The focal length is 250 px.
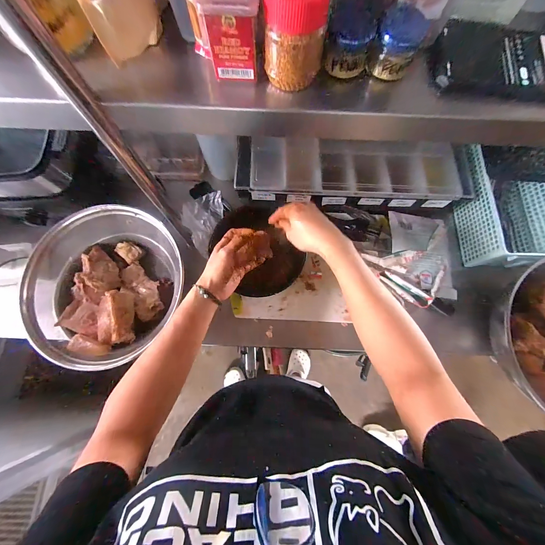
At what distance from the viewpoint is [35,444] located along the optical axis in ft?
4.075

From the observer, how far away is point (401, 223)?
1.845 ft

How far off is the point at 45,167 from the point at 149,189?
0.807ft

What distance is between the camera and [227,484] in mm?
220

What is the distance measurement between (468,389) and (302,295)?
1230 millimetres

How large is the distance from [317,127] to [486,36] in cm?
31.2

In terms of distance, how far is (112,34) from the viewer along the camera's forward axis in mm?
237

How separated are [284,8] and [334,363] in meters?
1.341

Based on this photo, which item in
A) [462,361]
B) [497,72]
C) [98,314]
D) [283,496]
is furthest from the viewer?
[462,361]

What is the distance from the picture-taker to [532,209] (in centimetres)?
52.6

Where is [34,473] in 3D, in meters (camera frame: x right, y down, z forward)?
(-0.516, 0.436, 0.547)

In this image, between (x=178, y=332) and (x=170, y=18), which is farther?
(x=178, y=332)

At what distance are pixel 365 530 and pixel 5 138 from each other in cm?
77.0

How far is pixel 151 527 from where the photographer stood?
18.8 cm

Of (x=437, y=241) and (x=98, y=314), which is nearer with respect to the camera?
(x=98, y=314)

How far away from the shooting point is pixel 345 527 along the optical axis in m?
0.184

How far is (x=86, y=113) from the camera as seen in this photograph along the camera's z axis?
9.86 inches

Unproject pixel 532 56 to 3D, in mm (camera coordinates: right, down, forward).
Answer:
(265, -220, 256)

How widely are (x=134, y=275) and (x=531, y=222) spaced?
814mm

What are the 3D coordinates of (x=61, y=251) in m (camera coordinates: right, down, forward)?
(-0.495, -0.048, 0.591)

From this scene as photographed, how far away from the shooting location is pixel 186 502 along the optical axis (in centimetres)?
20.5

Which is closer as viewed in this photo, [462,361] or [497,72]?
[497,72]

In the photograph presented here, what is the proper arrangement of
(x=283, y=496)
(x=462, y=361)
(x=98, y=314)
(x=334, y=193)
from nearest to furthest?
(x=283, y=496) → (x=98, y=314) → (x=334, y=193) → (x=462, y=361)
